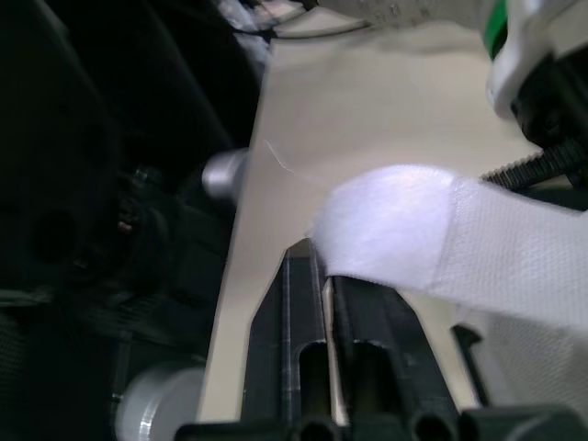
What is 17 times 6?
102

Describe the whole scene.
A dark gripper reaches over a pale tabletop, with a white strip of cloth at its fingertips. The area to the left of the table is dark and cluttered, and more equipment sits at the upper right.

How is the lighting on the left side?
Very dark and shadowy

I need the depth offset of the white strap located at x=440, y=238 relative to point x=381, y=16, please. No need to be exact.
-14 cm.

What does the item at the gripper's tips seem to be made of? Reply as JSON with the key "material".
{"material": "fabric"}

